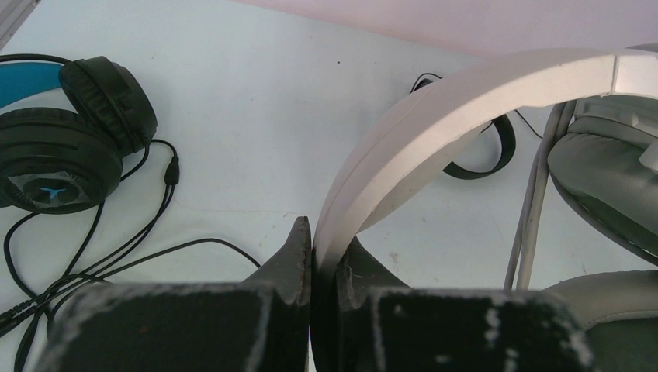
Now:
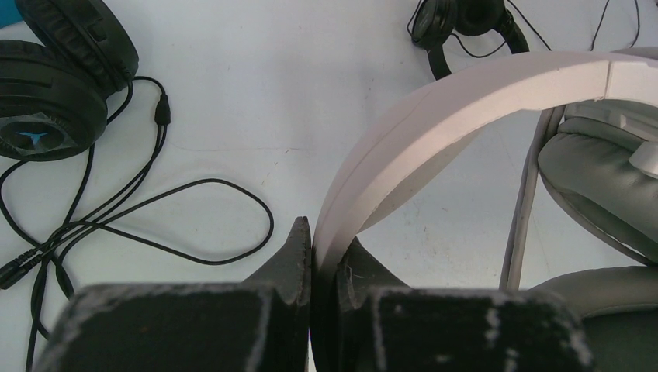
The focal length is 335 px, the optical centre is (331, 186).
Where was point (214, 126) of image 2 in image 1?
[219, 188]
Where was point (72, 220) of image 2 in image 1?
[72, 273]
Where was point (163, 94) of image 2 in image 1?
[175, 156]
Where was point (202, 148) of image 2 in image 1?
[206, 208]
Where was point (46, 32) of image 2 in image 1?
[81, 102]
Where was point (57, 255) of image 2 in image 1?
[51, 307]
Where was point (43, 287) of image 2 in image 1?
[31, 341]
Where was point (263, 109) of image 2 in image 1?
[266, 174]
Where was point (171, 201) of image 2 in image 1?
[170, 258]
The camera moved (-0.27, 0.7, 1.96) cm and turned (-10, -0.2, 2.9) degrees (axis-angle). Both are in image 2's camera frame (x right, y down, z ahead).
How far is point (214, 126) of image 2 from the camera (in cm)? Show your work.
Match in image 1: (219, 188)
Lens distortion: small
With the camera's turn undone = (219, 188) rotated by (10, 0.2, -2.9) degrees = (218, 135)
Disparity in y = 135 - 126 = 9 px, too small to triangulate
Depth by eye: about 36.4 cm
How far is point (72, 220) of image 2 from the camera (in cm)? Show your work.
Match in image 1: (72, 273)
Lens distortion: small
With the camera's turn undone = (72, 273) rotated by (10, 0.2, -2.9) degrees = (85, 225)
Disparity in x = 85 - 72 = 13 px
Pixels from centre = 85 - 331 = -246 px
Depth = (focal length * move right - pixels from centre * move ahead) / disparity = (335 * (-0.27) - (-246) * 1.96) / 13 = (-90.45 - (-482.16)) / 13 = 391.71 / 13 = 30.1 cm
